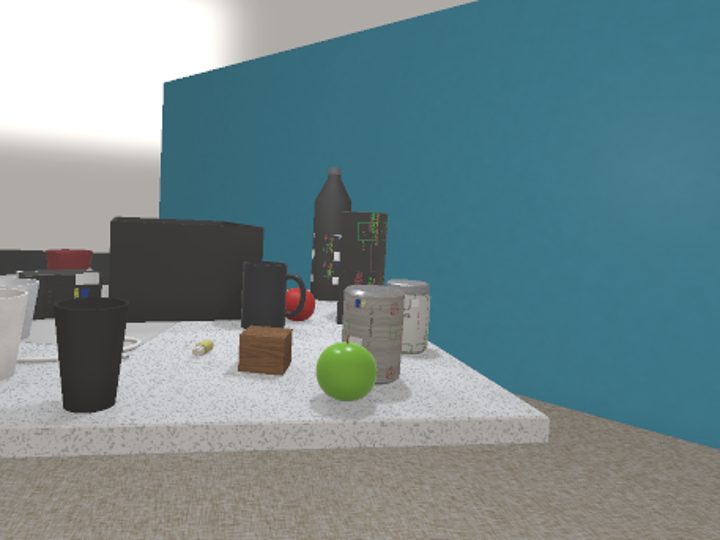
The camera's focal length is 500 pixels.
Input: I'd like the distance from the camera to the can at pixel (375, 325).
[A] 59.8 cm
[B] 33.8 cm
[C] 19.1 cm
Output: A
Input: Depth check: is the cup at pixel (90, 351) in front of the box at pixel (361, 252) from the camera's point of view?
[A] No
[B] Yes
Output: B
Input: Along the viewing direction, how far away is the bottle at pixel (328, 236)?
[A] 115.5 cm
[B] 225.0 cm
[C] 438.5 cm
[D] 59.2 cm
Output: A
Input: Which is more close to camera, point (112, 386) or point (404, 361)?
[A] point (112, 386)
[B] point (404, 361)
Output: A
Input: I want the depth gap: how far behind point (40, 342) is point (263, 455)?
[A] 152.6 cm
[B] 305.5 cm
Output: A
